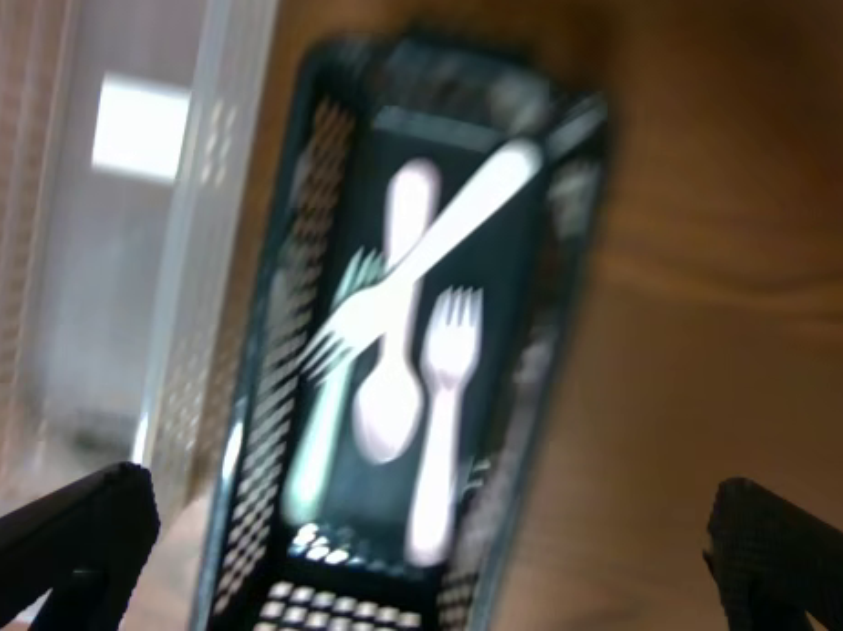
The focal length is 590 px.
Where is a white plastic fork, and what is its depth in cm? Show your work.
Pixel: (508, 172)
Edges: (306, 373), (536, 144)
Apparent span = √((536 - 306)² + (373 - 144)²) = 325 px
Real span ≈ 17.2 cm
Distance from the camera = focal length × real span / apparent span = 590 × 17.2 / 325 = 31.2 cm
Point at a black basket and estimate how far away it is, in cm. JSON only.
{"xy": [438, 99], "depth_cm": 28.6}
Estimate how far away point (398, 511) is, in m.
0.328
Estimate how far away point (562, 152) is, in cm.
27.4
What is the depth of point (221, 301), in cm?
32.7
